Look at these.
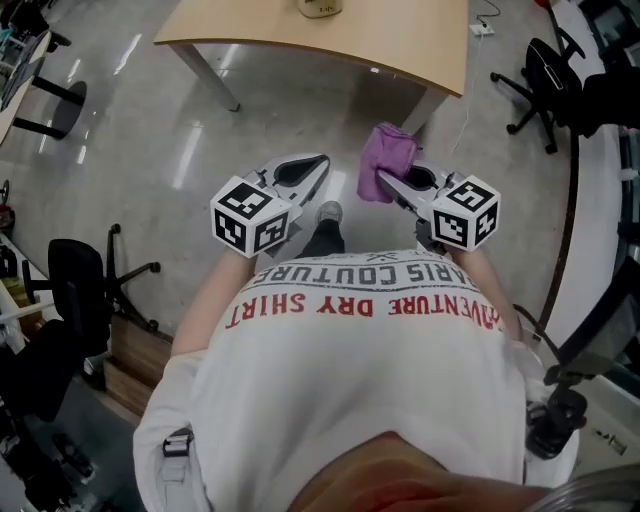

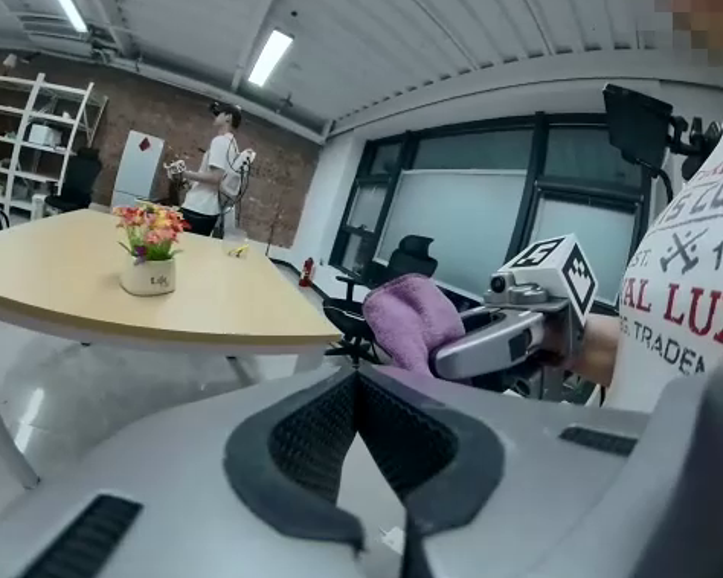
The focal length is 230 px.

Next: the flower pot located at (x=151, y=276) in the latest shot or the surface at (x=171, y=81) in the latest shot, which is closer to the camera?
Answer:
flower pot located at (x=151, y=276) in the latest shot
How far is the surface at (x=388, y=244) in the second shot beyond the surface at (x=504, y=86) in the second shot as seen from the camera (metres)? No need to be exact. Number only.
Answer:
1.7
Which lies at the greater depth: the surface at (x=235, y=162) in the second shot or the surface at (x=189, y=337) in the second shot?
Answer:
surface at (x=235, y=162) in the second shot
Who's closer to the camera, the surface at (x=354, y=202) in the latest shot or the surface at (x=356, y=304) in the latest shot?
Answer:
surface at (x=356, y=304) in the latest shot
